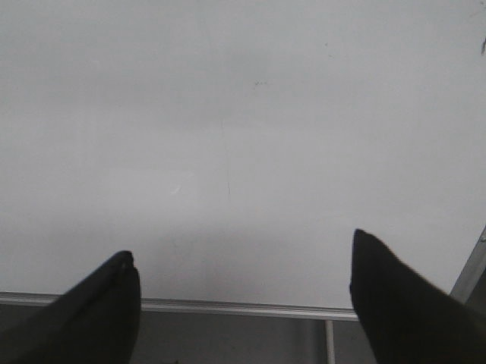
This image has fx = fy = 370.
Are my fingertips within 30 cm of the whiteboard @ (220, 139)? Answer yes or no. Yes.
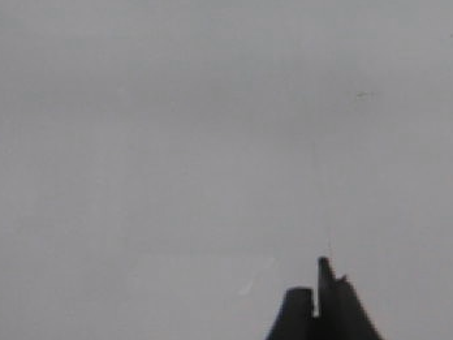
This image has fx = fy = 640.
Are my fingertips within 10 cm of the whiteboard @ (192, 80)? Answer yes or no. No.
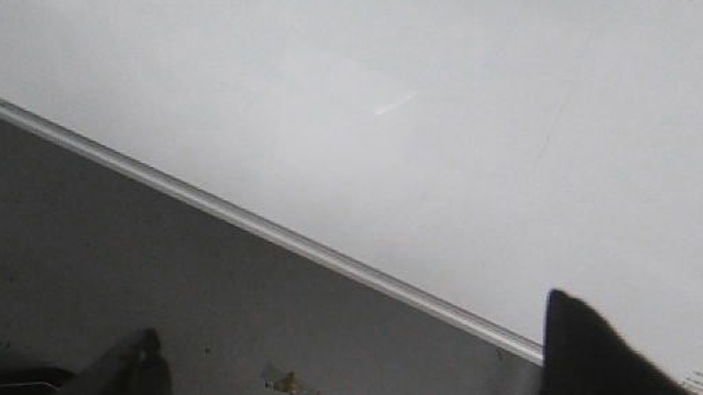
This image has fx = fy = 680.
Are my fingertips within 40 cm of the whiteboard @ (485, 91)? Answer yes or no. Yes.
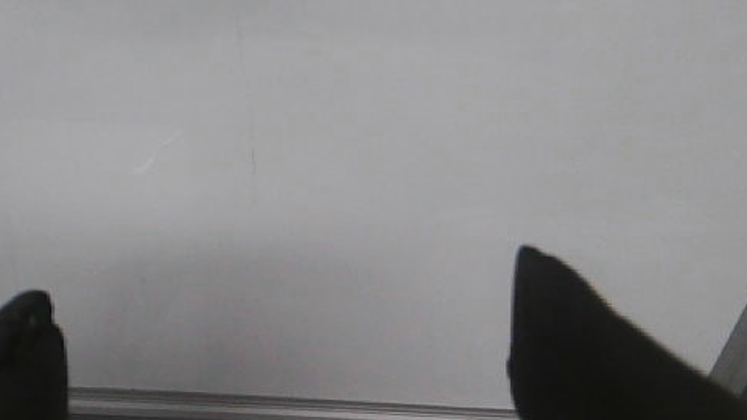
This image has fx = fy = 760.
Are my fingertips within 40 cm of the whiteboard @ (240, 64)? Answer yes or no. Yes.
